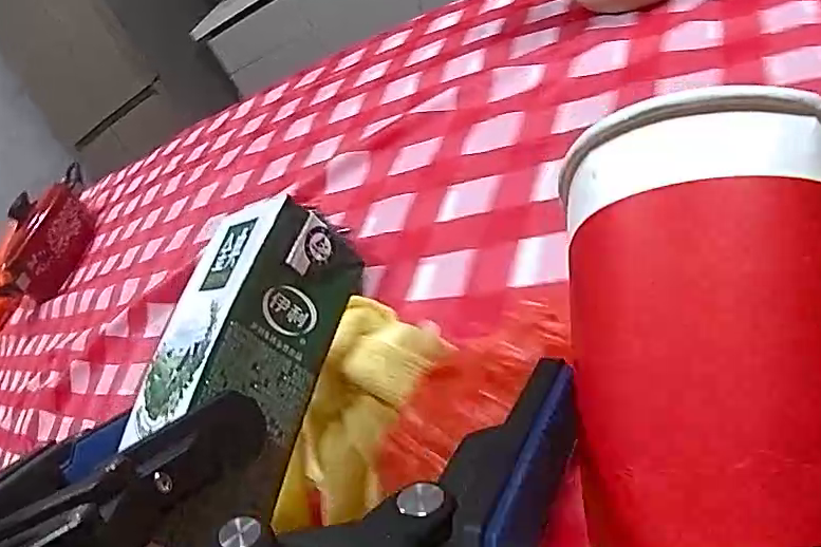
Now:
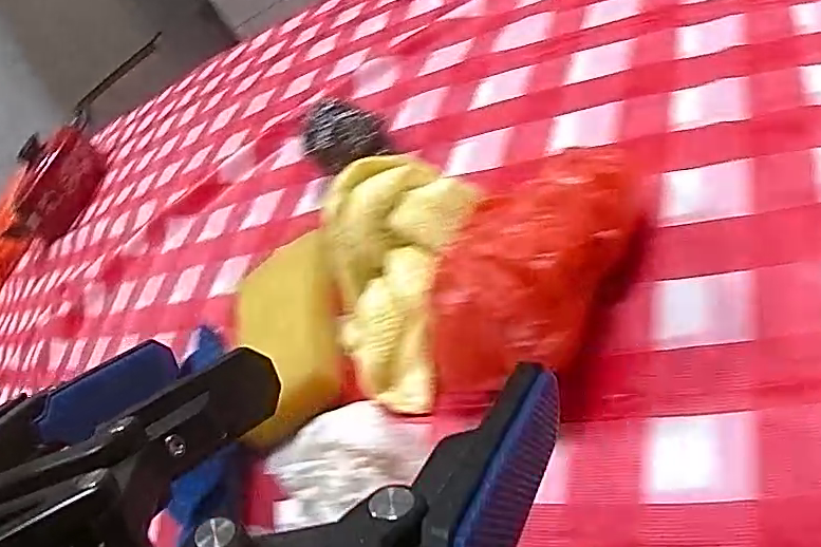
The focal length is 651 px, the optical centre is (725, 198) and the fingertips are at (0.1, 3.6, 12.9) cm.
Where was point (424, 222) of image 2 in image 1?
[379, 374]
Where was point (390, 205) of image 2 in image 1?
[345, 352]
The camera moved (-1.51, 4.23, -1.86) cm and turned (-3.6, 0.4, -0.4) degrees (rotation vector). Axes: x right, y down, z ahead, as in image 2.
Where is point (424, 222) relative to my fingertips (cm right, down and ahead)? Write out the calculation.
Match in image 1: (379, 374)
Lens distortion: too large to triangulate
Estimated depth: about 23.8 cm
Right of the camera: about -12.0 cm
Down from the camera: about 0.9 cm
From the fingertips = (right, down, depth) - fingertips = (-12.0, 0.9, 23.8) - (0.1, 3.6, 12.9) = (-12.1, -2.7, 10.9) cm
Between the fingers? no
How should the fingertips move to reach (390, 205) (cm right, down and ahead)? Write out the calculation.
Match in image 1: (345, 352)
Lens distortion: too large to triangulate
Estimated depth: about 24.0 cm
Right of the camera: about -13.7 cm
Down from the camera: about 0.3 cm
From the fingertips = (right, down, depth) - fingertips = (-13.7, 0.3, 24.0) - (0.1, 3.6, 12.9) = (-13.8, -3.3, 11.1) cm
Between the fingers? no
